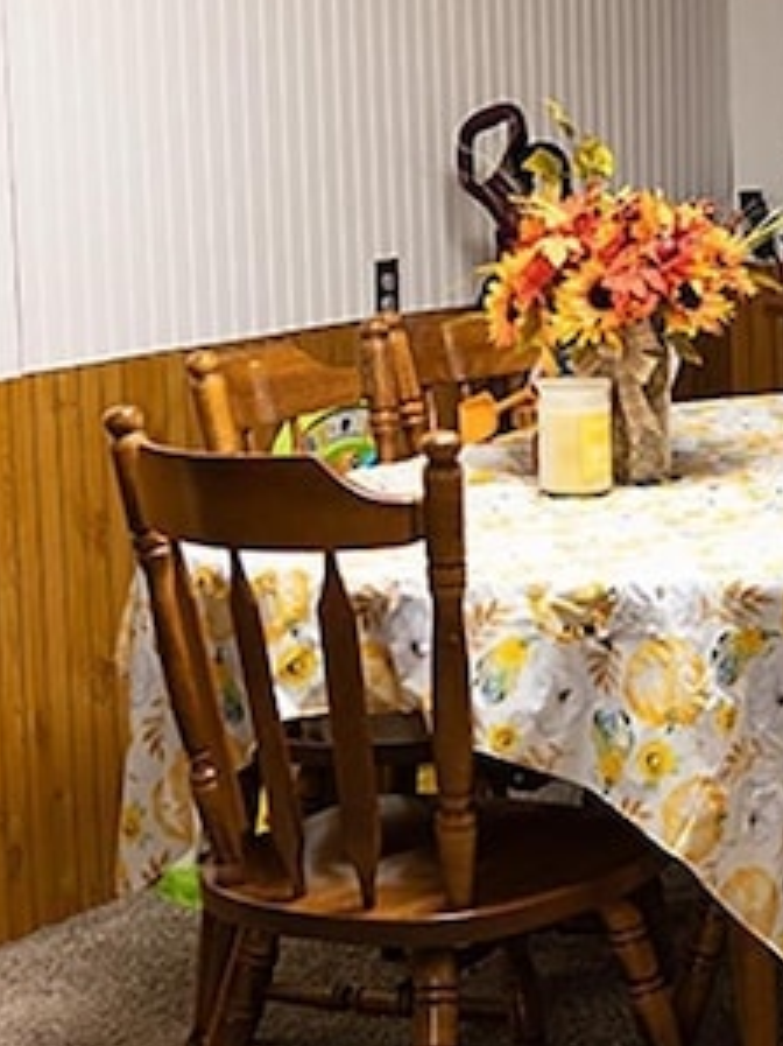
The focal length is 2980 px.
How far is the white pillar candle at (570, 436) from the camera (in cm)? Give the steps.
Opposite edges: (573, 376), (575, 496)
Actual span ≈ 14.0 cm
Span in the image = sqrt((575 - 573)^2 + (496 - 376)^2) = 120 px
Distance = focal length * actual span / span in the image = 2980 * 14.0 / 120 = 347.7 cm
